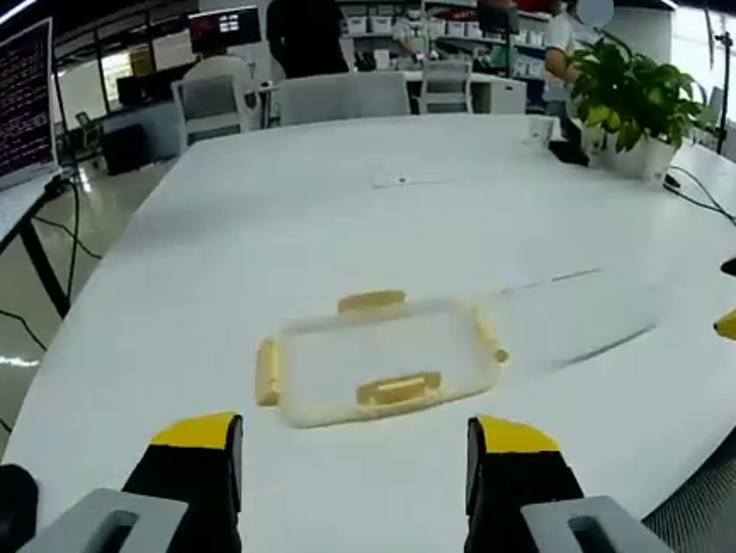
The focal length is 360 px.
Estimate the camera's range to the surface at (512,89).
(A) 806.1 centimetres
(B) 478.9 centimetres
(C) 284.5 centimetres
C
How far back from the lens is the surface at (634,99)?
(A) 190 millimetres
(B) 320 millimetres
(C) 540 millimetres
C
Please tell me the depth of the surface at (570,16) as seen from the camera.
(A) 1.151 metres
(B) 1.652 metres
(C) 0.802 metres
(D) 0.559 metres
A
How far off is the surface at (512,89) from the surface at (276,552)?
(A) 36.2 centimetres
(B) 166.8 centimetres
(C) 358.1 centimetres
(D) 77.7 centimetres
C
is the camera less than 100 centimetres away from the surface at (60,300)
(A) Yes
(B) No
A
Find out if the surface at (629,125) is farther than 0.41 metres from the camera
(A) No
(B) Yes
B
